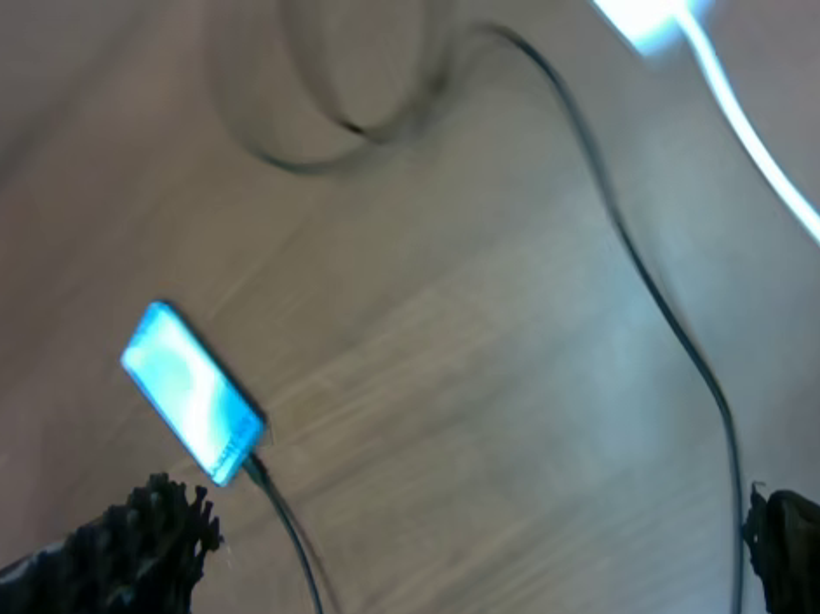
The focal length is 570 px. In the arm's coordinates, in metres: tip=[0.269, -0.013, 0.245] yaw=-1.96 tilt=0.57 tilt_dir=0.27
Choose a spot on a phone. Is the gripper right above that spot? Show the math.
Phone: pixel (204, 407)
Where the gripper would land: (649, 378)
Offset right in the picture ~ -0.349 m
Offset up in the picture ~ -0.039 m
Picture right, in the arm's axes = (cos(yaw), sin(yaw)) = (cos(-1.96), sin(-1.96)) = (-0.379, -0.925)
Picture up, in the arm's axes = (-sin(yaw), cos(yaw)) = (0.925, -0.379)
Move = offset right * picture right + offset up * picture up = -0.349 * (-0.379, -0.925) + (-0.039) * (0.925, -0.379) = (0.096, 0.338) m
Target = tip + move = (0.269, -0.013) + (0.096, 0.338) = (0.365, 0.325) m
Distance to move = sqrt(0.096**2 + 0.338**2) = 0.351 m
Lined up (within 0.02 m)? 0.351 >= 0.02, so no
